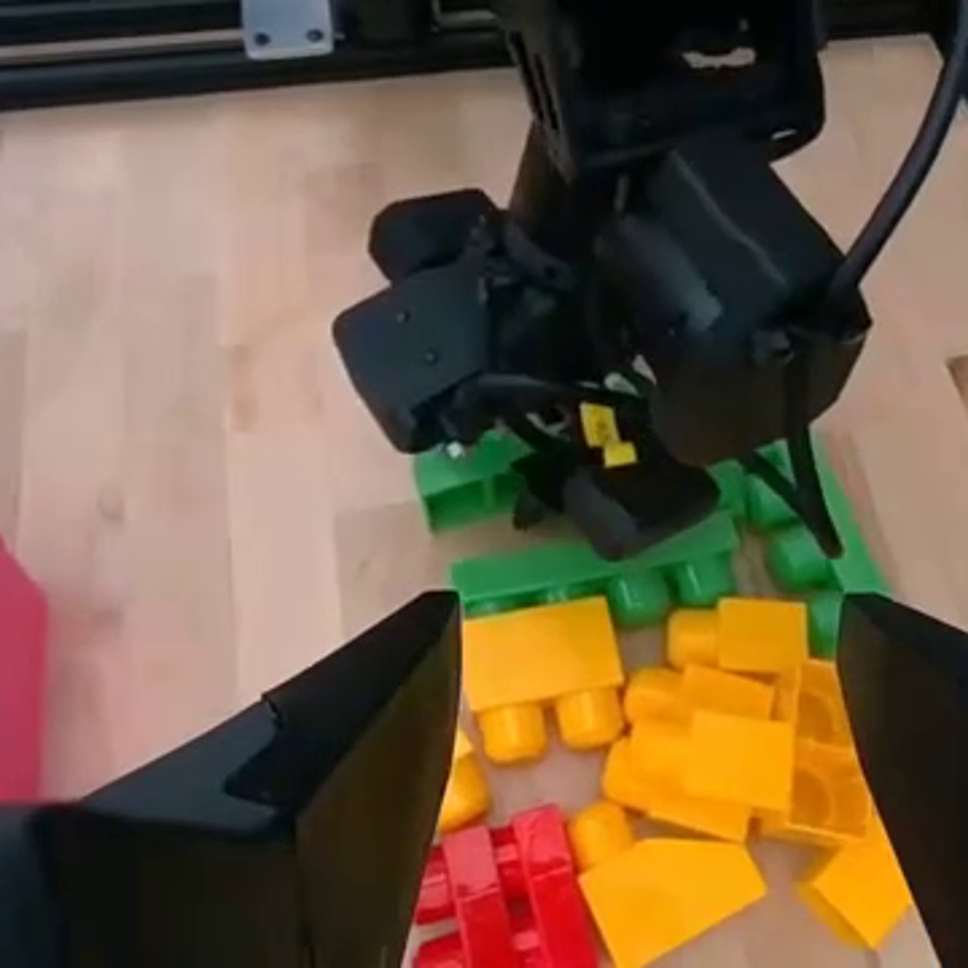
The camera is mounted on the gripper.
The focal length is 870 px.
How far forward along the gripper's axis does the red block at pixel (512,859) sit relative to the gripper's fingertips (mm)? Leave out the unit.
163
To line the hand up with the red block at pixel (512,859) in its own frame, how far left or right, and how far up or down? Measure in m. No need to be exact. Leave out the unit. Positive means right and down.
(-0.04, 0.19)
